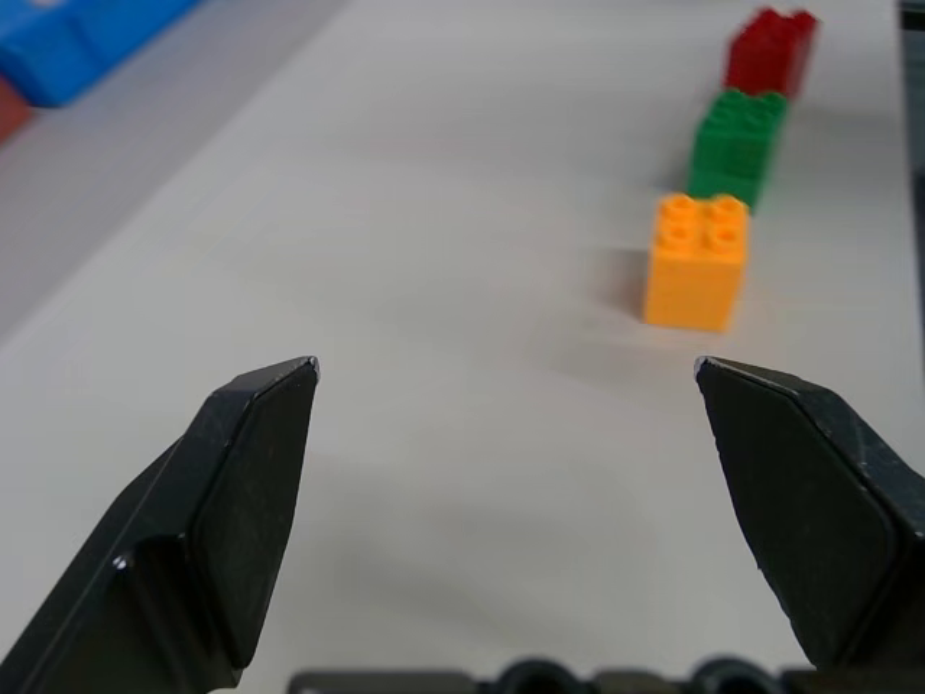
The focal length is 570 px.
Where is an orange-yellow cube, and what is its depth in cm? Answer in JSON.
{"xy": [695, 260], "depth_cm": 18.9}
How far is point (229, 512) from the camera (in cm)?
6.5
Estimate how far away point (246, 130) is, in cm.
35.3
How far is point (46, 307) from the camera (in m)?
0.279
